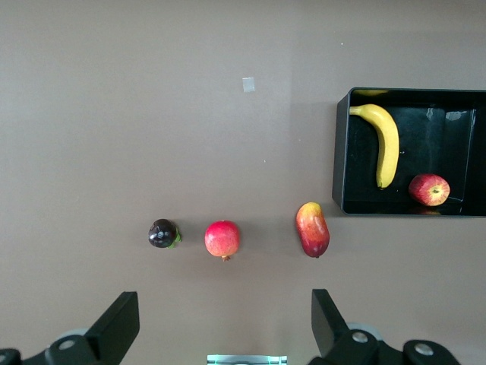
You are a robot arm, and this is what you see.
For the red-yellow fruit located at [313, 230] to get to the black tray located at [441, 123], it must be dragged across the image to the right.
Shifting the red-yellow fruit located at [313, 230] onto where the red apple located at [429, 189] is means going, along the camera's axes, 9.2 inches right, 3.3 inches up and 0.9 inches back.
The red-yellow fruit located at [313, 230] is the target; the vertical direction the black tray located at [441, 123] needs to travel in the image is down.
